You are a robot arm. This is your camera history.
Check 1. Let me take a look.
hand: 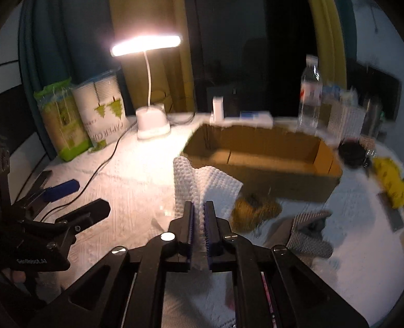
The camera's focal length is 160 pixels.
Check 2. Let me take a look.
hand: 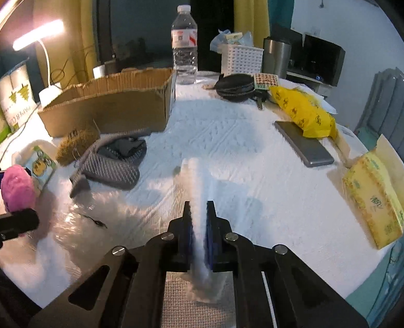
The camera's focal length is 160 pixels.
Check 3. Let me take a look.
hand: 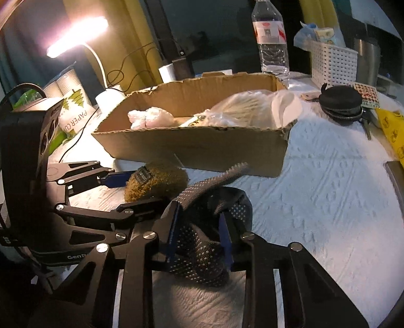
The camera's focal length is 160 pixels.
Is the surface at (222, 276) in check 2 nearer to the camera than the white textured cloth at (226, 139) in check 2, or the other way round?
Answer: The surface at (222, 276) in check 2.
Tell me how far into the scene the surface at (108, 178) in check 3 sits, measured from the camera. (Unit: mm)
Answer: Around 154 mm.
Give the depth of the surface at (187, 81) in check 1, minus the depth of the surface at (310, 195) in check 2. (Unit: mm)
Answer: 443 mm.
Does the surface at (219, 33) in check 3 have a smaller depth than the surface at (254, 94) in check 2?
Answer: No.
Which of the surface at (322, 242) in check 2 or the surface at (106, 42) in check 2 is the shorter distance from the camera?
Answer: The surface at (322, 242) in check 2.
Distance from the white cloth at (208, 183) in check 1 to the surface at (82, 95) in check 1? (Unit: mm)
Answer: Around 449 mm.
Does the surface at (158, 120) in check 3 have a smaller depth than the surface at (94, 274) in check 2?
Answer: No.
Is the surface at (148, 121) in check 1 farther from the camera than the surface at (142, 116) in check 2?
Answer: Yes.
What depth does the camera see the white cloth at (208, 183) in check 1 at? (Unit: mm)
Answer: Around 140 mm.
